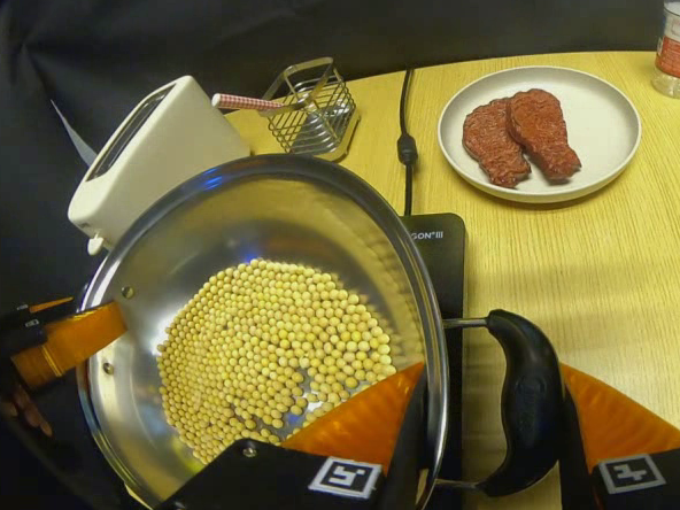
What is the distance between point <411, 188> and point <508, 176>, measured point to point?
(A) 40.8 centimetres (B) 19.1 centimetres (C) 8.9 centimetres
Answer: C
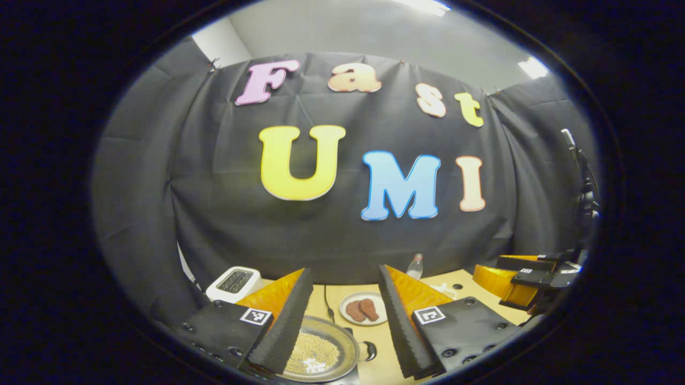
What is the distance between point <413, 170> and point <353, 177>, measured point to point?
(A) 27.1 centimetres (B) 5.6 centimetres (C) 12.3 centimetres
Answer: A
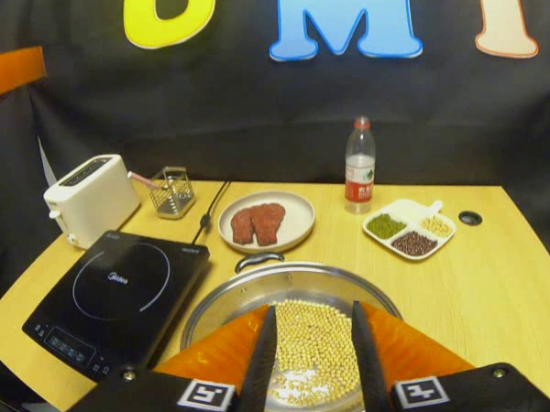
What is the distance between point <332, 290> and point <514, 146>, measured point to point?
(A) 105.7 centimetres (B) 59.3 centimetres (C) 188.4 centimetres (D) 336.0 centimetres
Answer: B
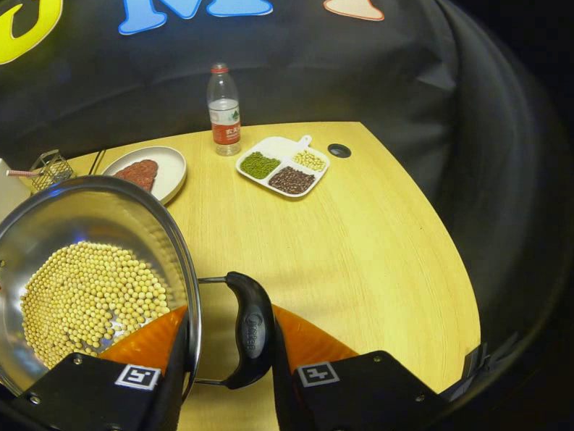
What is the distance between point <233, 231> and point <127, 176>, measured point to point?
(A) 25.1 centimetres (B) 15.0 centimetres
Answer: A
